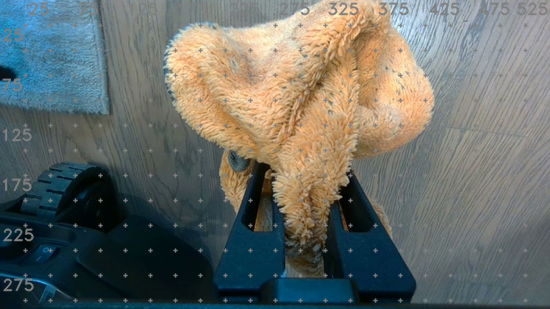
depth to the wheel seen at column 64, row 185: 38.6 centimeters
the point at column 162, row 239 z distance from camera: 45.9 centimeters
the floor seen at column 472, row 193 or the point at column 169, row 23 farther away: the floor seen at column 472, row 193
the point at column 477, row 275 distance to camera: 54.0 centimeters
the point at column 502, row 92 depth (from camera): 37.7 centimeters
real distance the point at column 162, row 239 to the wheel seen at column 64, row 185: 16.3 centimeters
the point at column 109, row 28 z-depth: 38.0 centimeters
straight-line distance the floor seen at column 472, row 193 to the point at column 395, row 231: 14.0 centimeters
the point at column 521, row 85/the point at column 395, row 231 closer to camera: the point at column 521, row 85
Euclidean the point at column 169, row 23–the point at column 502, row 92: 46.6 centimeters
